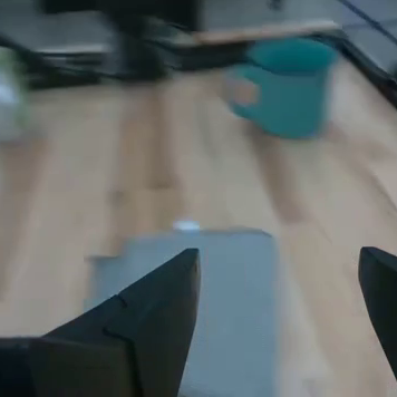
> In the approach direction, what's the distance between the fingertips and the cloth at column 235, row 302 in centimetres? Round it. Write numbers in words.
Fifteen centimetres
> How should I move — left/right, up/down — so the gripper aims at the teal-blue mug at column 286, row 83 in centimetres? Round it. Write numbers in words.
Right four centimetres / up three centimetres
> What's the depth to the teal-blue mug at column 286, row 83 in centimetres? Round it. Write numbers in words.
Forty-three centimetres
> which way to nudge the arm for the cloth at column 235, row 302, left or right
Left
